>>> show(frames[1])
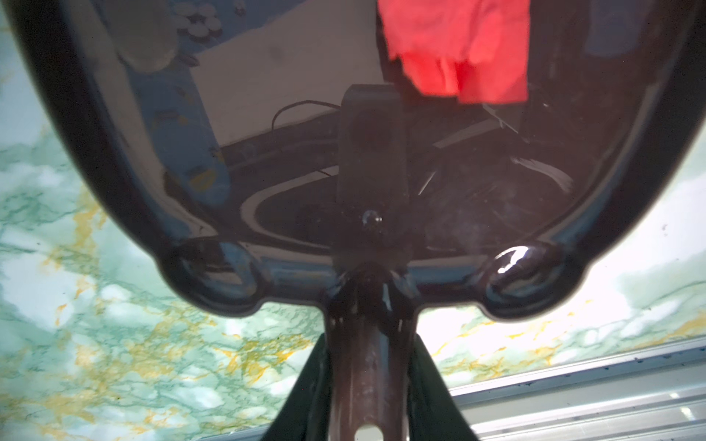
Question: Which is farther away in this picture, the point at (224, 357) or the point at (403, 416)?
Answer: point at (224, 357)

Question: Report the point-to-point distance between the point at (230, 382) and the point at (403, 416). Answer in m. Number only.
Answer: 0.140

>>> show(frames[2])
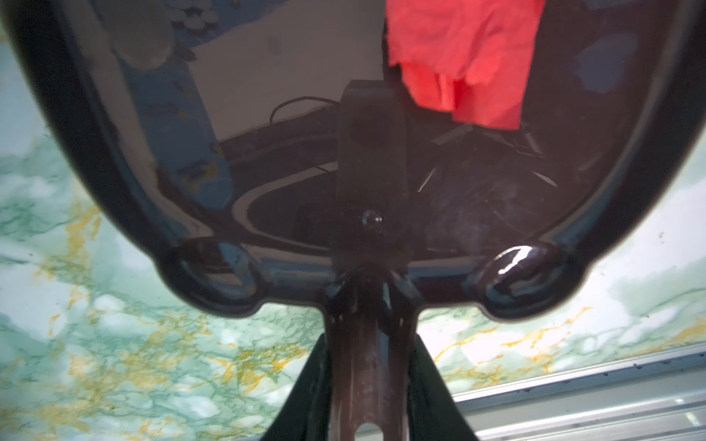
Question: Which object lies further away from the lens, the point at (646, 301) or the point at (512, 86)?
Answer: point at (646, 301)

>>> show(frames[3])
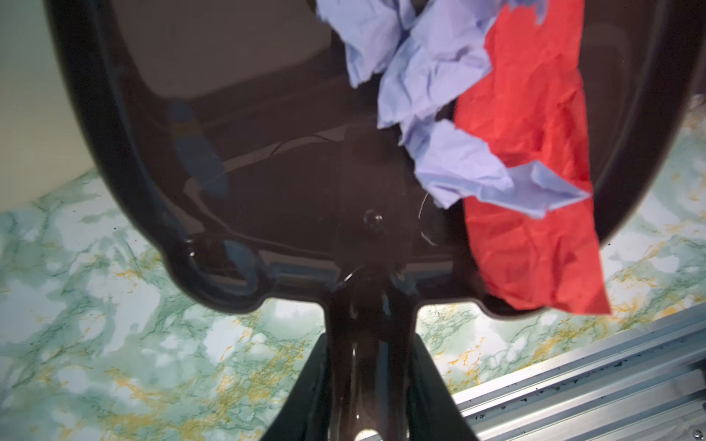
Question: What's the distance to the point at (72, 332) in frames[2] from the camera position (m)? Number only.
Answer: 0.128

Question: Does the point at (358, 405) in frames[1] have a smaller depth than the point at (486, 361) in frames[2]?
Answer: Yes

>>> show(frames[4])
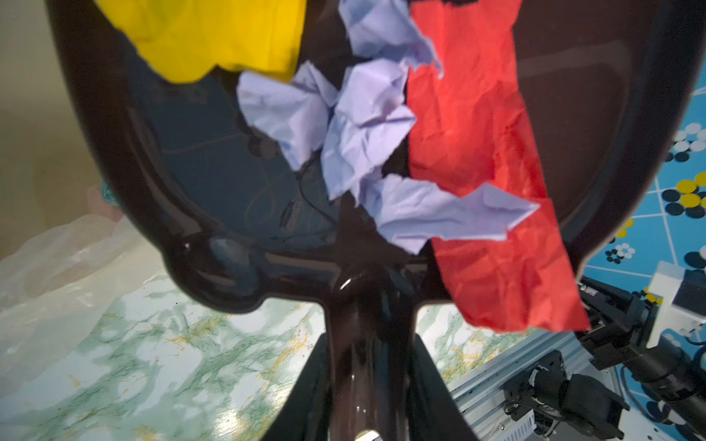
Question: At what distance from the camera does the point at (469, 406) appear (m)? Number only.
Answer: 0.498

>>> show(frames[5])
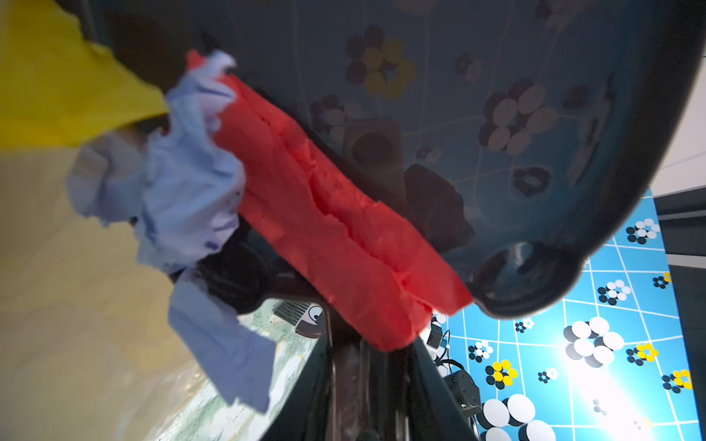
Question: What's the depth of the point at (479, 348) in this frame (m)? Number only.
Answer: 0.880

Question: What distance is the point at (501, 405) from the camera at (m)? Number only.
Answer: 0.824

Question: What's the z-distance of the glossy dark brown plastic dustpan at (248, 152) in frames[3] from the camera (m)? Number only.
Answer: 0.080

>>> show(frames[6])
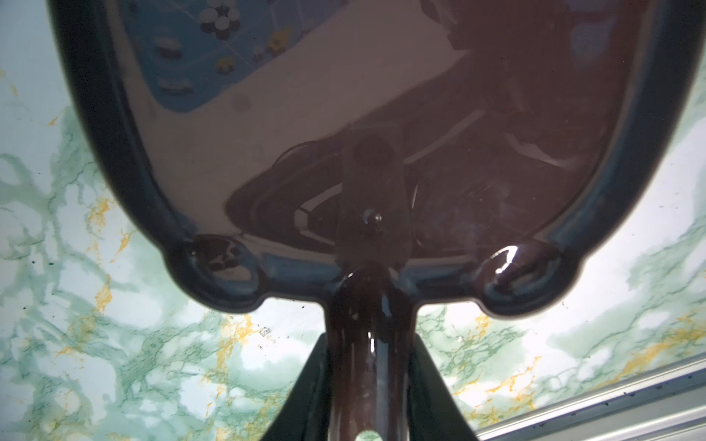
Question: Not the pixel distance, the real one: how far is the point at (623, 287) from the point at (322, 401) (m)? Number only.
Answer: 0.193

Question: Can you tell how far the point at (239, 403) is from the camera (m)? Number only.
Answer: 0.210

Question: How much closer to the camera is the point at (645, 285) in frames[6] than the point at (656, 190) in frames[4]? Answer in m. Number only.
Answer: 0.428

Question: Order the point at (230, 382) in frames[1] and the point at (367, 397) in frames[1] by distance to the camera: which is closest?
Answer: point at (367, 397) in frames[1]

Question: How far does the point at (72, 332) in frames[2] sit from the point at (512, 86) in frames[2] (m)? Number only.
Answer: 0.219

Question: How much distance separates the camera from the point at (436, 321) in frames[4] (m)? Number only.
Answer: 0.494

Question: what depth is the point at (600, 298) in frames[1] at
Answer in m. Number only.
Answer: 0.124

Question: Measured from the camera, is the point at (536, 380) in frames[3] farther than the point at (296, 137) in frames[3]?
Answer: Yes

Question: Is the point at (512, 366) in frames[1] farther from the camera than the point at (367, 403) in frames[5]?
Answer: Yes

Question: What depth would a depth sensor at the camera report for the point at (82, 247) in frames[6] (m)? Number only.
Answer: 0.174

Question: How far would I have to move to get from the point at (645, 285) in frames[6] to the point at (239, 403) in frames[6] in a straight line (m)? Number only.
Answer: 0.307

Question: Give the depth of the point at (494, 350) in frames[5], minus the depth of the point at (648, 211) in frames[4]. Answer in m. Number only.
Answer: 0.268

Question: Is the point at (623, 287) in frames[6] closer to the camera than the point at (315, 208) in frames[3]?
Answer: No

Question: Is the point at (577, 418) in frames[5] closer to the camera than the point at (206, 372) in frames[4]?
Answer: No

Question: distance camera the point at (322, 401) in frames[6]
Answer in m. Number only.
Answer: 0.061

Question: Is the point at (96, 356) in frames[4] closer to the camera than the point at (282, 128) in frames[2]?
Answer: No

